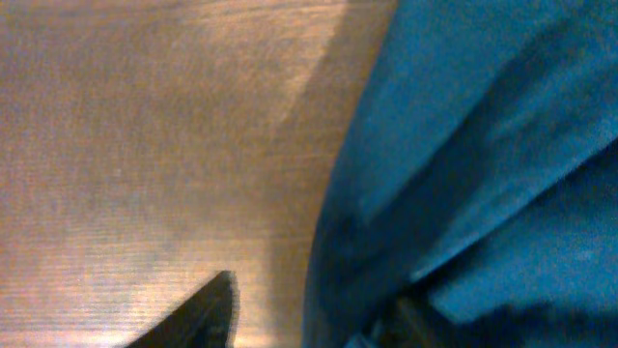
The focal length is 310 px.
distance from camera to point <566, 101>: 14.4 cm
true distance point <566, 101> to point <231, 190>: 16.0 cm
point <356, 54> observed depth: 14.3 cm
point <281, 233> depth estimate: 14.0 cm
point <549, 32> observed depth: 14.5 cm
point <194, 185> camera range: 14.2 cm
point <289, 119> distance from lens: 14.3 cm
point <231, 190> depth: 14.2 cm
